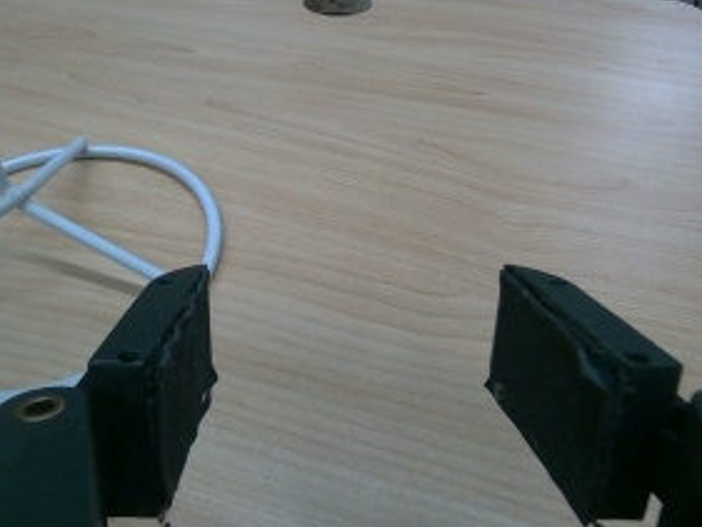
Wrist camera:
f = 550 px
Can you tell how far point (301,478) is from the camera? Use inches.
6.0 in

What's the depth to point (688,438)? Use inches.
2.8 in

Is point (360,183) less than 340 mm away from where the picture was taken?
Yes

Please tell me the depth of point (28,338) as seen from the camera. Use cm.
17.8 cm

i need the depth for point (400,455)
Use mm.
159 mm

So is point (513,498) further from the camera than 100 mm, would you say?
Yes

